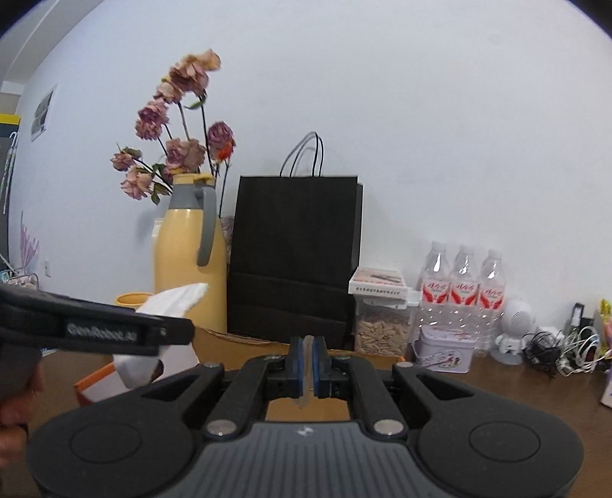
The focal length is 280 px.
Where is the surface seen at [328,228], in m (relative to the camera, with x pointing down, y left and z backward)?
(-0.087, -0.039, -0.508)

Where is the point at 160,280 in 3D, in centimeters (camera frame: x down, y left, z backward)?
(0.7, 26.1, -46.1)

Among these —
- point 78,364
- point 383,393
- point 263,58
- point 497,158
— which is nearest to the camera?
point 383,393

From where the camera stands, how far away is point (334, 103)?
0.57 meters

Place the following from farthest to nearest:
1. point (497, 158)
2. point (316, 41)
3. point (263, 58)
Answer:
point (263, 58), point (316, 41), point (497, 158)

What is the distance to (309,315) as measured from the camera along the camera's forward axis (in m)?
0.54

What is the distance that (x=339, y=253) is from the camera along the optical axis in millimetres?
506

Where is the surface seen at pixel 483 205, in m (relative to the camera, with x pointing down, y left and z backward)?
(-0.153, -0.381, -0.515)

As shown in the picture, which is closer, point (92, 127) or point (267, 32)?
point (267, 32)

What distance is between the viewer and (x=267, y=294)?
564 millimetres

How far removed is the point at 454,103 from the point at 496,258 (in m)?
0.36

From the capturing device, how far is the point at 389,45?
0.51 m

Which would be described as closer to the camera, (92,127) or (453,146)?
(453,146)

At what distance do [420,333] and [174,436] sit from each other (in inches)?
20.20

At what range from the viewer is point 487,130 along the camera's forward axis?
0.48 meters

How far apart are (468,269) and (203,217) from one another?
1.688ft

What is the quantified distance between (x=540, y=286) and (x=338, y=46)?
758 mm

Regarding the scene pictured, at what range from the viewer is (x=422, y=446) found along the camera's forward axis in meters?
0.05

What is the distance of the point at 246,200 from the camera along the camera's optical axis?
56.1cm

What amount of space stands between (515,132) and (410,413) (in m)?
0.70

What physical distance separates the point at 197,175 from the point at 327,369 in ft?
1.44

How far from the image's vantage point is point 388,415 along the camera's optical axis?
0.06 m

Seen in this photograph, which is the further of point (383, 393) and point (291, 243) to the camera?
point (291, 243)
